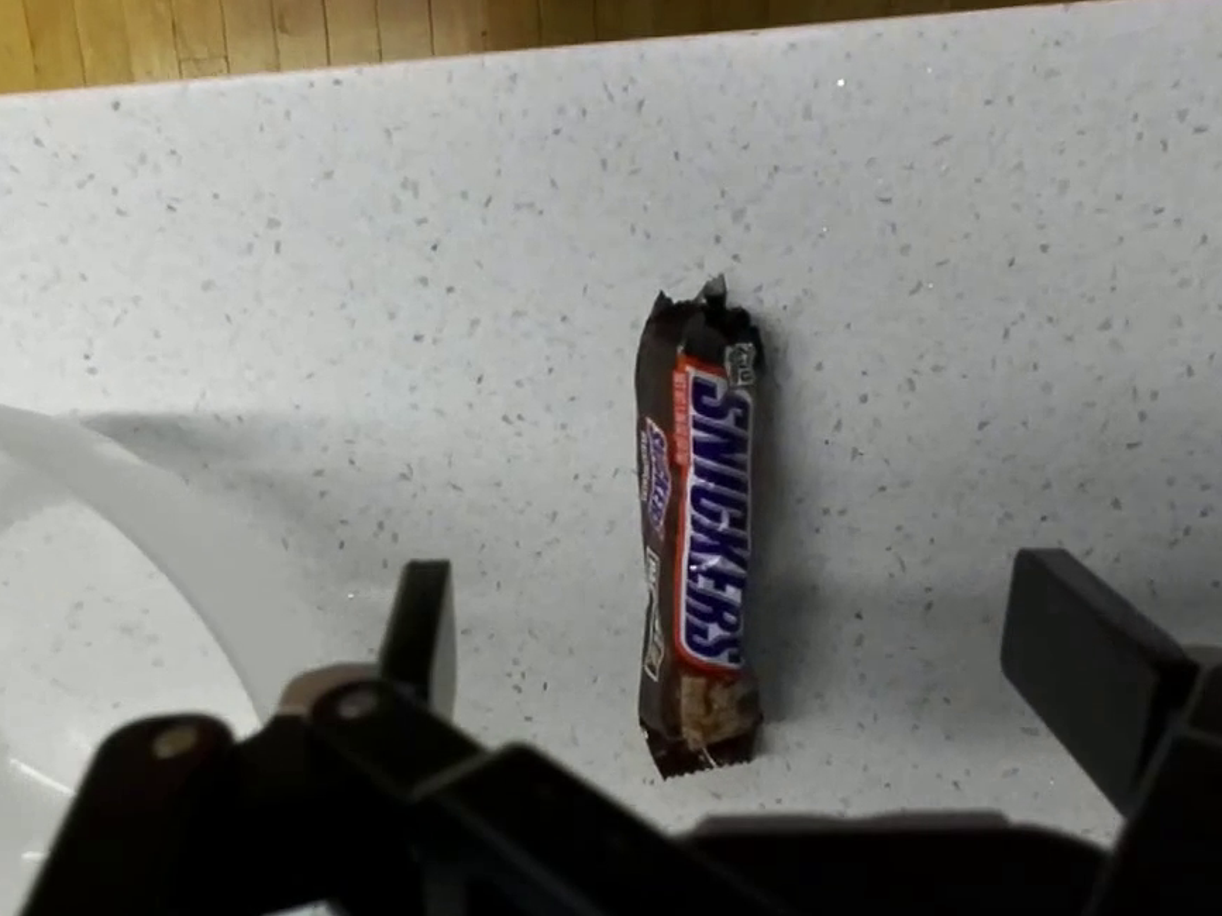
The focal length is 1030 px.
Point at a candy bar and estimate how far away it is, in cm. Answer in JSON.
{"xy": [701, 531], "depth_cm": 25.8}
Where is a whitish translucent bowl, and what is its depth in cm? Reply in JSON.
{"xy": [152, 475], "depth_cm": 25.0}
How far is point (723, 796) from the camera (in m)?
0.308
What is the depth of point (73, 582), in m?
0.325
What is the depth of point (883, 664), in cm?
29.0
